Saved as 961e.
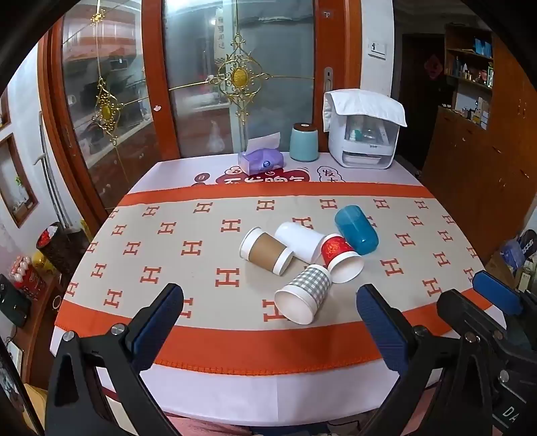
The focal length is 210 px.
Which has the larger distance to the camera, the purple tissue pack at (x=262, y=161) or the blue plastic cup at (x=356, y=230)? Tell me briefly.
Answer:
It would be the purple tissue pack.
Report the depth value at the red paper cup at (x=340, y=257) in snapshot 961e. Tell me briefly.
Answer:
About 332 millimeters.
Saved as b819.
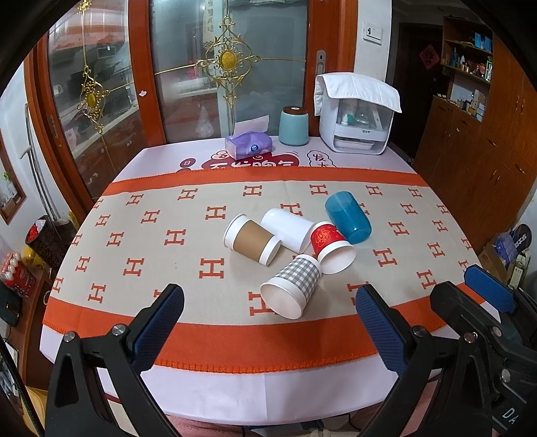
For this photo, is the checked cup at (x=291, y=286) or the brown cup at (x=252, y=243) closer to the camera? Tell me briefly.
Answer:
The checked cup is nearer the lens.
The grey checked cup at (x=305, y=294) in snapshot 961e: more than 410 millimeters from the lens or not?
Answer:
No
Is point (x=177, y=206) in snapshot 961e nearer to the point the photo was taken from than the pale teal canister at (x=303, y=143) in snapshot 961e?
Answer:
Yes
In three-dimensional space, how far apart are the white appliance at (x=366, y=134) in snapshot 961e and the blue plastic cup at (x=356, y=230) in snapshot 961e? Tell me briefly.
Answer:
Estimated: 451 millimeters.
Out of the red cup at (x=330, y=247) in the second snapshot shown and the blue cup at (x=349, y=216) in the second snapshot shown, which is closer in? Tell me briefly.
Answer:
The red cup is the nearer one.
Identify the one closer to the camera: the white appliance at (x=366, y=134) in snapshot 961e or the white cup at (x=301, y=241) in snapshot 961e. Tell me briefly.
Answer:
The white cup, by the look of it.
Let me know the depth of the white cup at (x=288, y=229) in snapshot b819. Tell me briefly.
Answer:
I'd estimate 362 millimeters.
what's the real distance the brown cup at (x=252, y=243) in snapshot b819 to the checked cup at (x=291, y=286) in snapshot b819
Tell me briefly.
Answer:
roughly 105 millimeters
